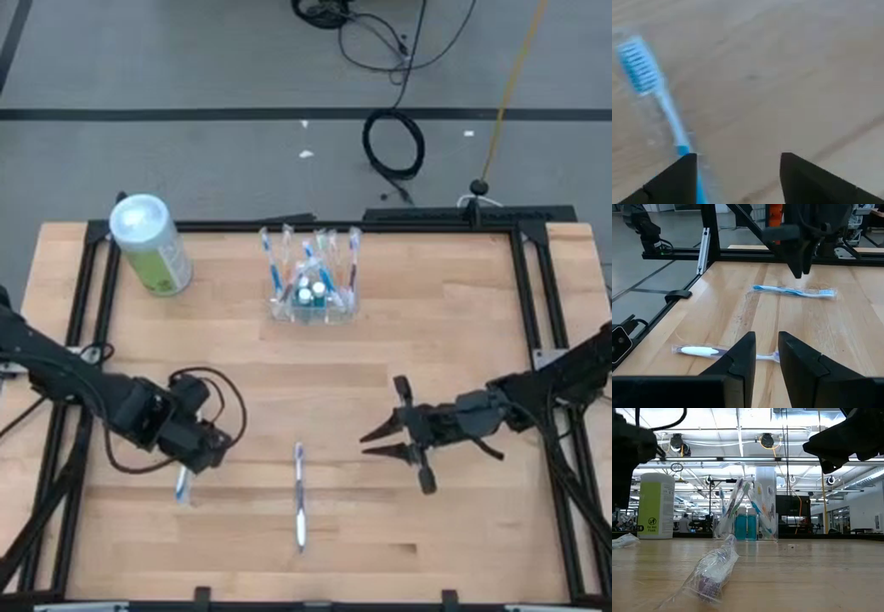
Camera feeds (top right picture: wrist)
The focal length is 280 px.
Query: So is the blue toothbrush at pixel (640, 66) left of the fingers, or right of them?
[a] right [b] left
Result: b
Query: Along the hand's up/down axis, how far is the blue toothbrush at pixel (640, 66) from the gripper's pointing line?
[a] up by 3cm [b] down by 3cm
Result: a
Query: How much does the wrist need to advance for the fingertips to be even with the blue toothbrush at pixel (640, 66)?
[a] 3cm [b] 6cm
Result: b
